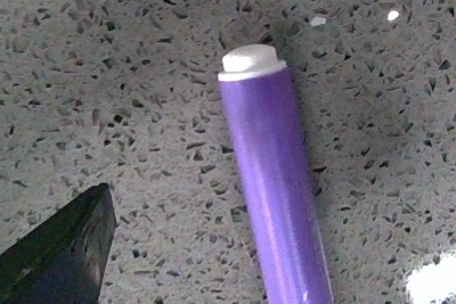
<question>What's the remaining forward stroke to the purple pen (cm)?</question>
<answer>1.1 cm</answer>
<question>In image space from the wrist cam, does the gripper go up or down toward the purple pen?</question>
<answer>down</answer>
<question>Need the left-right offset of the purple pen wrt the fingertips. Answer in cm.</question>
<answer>0.6 cm left</answer>
